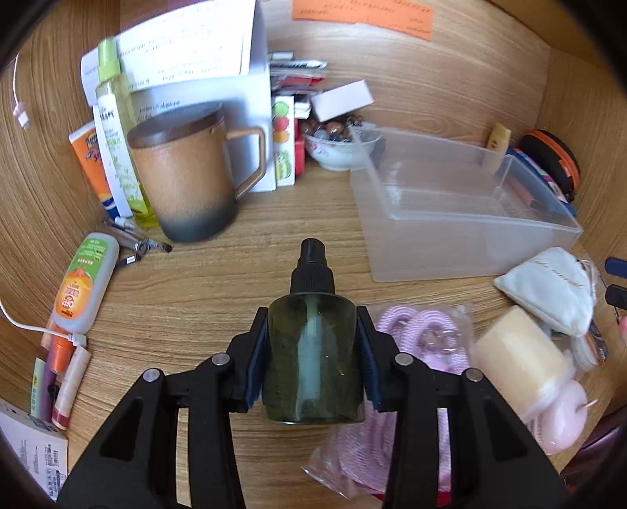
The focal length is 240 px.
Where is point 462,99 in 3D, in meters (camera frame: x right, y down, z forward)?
(0.259, -0.269, 0.295)

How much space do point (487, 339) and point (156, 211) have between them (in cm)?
27.0

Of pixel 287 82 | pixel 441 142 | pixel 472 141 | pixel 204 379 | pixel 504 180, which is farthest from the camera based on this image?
pixel 472 141

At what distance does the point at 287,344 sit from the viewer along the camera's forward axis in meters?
0.085

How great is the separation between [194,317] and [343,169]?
247 millimetres

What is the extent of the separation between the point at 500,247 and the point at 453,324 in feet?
0.297

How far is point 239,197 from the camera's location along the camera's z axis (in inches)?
8.95

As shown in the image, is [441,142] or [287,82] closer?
[287,82]

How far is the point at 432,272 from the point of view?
7.16 inches

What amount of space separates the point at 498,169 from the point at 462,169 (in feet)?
0.235

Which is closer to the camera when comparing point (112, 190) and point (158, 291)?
point (158, 291)

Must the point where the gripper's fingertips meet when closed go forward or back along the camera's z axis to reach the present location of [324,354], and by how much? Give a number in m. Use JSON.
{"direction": "back", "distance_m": 0.049}

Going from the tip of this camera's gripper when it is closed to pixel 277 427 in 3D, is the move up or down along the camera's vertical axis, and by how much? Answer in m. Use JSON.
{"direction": "down", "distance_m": 0.067}

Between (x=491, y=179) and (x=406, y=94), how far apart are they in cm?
18.4

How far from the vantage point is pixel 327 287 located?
0.109 m

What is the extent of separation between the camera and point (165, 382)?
64 millimetres

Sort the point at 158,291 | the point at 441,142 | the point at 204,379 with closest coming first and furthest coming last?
1. the point at 204,379
2. the point at 158,291
3. the point at 441,142

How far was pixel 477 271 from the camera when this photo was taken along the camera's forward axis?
18.7 centimetres

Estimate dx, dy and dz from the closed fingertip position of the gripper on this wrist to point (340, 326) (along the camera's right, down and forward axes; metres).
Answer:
(0.011, -0.006, -0.040)

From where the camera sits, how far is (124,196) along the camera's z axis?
215 millimetres

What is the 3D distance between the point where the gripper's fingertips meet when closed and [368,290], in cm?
6.8

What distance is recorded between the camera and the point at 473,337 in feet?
0.398

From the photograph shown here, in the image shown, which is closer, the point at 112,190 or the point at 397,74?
the point at 112,190

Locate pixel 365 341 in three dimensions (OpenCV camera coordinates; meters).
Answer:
(0.020, 0.035, 0.090)

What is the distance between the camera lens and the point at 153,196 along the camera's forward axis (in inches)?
6.62

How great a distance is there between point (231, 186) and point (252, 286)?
0.099m

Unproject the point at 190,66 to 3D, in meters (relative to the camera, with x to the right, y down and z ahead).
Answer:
(-0.096, -0.145, 0.126)
